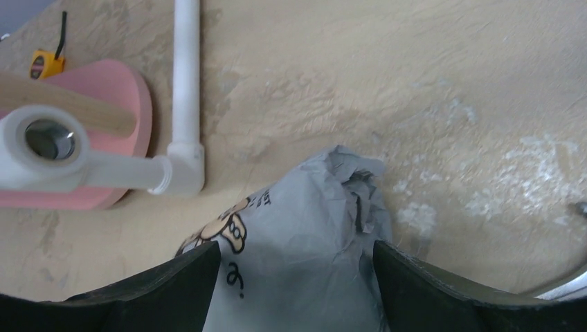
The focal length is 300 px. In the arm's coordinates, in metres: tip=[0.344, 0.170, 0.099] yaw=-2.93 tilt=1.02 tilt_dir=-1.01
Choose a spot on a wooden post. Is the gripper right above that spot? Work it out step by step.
Wooden post: pixel (102, 117)
Where the gripper would land: (294, 243)
Offset right in the image: about -0.214 m
Offset up in the image: about 0.112 m
Image right, in the arm's axes = (cos(yaw), sin(yaw)) = (cos(-2.93), sin(-2.93)) = (-0.978, -0.210)
Image up, in the arm's axes = (-sin(yaw), cos(yaw)) = (0.210, -0.978)
Move = offset right * image right + offset up * image up = -0.214 * (-0.978, -0.210) + 0.112 * (0.210, -0.978) = (0.233, -0.065) m
Target = tip + move = (0.344, 0.170) + (0.233, -0.065) = (0.577, 0.105) m
Distance to move = sqrt(0.233^2 + (-0.065)^2) = 0.242 m
Lined up (within 0.02 m)? 0.242 >= 0.02, so no
